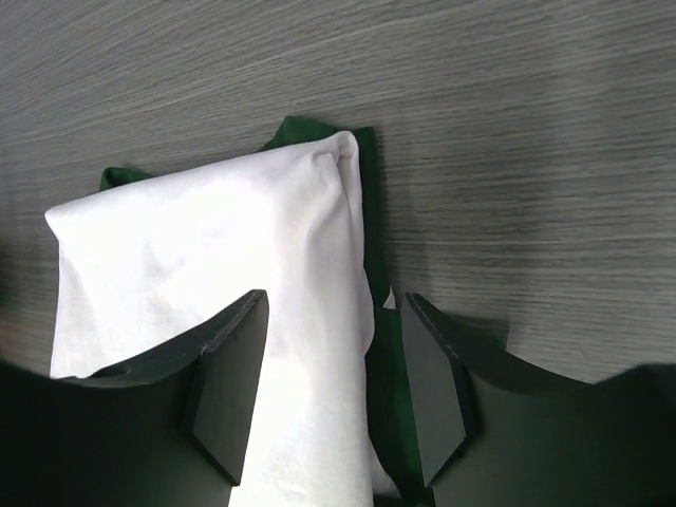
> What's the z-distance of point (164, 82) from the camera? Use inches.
About 10.3 in
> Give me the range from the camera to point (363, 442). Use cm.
About 18.3 cm
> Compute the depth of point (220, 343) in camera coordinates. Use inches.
About 3.7 in
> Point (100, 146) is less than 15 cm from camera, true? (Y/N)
N
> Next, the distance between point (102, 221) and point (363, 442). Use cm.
About 20.6 cm
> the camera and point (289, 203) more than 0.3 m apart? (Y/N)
N
